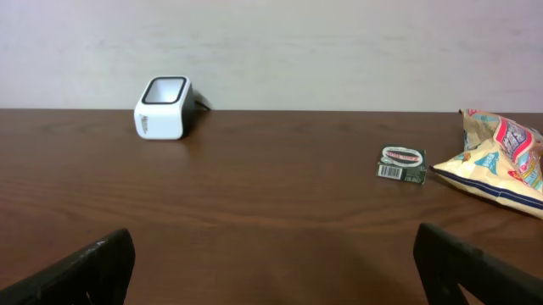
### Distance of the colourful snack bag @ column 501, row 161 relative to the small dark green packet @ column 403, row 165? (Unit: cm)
11.5 cm

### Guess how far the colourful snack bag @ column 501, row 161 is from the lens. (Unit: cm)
35.3 cm

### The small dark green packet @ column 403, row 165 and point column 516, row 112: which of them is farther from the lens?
point column 516, row 112

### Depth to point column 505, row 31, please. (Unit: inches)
20.9 in

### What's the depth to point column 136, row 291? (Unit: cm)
25.8 cm

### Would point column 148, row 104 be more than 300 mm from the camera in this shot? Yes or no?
yes

